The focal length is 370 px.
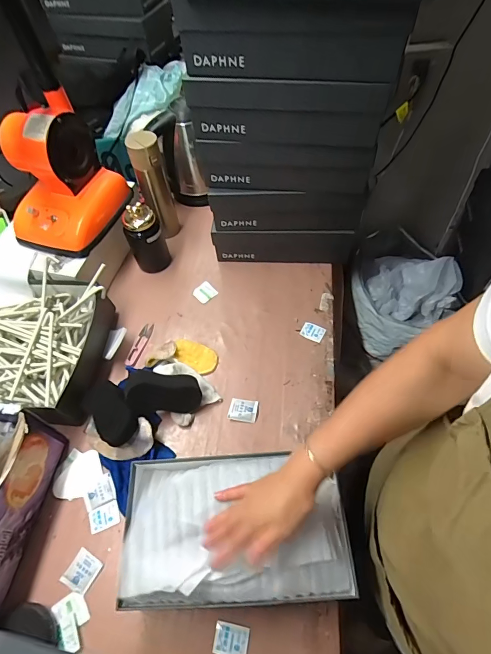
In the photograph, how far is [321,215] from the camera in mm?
715

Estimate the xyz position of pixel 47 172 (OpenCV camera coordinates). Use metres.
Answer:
(-0.369, -0.288, 0.690)

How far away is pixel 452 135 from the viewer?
88.1 cm

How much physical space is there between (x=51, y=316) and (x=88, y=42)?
83.7 cm

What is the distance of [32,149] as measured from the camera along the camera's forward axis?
26.66 inches

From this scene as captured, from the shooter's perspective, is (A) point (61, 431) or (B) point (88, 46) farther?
(B) point (88, 46)

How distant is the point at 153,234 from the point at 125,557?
0.565 metres

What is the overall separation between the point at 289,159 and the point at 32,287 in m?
0.551

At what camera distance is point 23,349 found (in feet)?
2.168

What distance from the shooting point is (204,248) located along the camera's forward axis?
2.921 ft

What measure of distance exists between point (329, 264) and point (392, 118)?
30.4 cm

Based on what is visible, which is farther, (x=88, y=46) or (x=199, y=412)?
(x=88, y=46)

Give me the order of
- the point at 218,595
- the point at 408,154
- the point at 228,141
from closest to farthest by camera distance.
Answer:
the point at 218,595, the point at 228,141, the point at 408,154

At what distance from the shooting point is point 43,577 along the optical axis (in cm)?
55.5

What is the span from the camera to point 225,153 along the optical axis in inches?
25.01

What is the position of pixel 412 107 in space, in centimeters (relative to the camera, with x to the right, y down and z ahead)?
(33.2, -43.5, 73.7)

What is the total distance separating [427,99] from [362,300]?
0.428 metres

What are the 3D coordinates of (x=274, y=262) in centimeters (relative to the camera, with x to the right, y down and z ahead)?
(6.5, -14.6, 84.0)

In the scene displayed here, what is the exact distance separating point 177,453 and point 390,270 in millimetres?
633

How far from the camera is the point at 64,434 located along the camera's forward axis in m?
0.660

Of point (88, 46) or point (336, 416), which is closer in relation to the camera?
point (336, 416)

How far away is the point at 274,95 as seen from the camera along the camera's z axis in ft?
1.769

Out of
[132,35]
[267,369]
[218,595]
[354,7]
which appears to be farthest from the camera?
[132,35]
